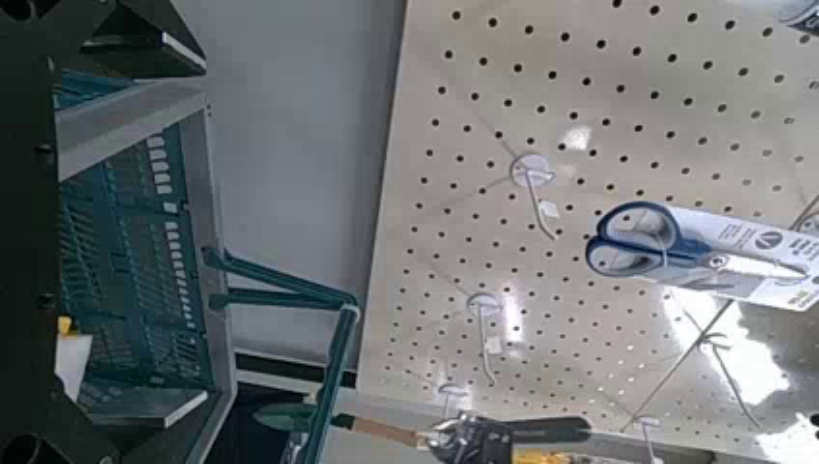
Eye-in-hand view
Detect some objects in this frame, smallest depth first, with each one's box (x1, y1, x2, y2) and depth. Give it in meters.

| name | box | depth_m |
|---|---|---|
| blue-handled scissors | [585, 201, 807, 280] | 0.322 |
| white pegboard | [359, 0, 819, 462] | 0.367 |
| white metal hook | [510, 153, 556, 240] | 0.389 |
| white metal hook | [467, 294, 502, 385] | 0.491 |
| white metal hook | [684, 309, 763, 429] | 0.493 |
| white metal hook | [438, 383, 467, 420] | 0.586 |
| white metal hook | [634, 416, 663, 464] | 0.595 |

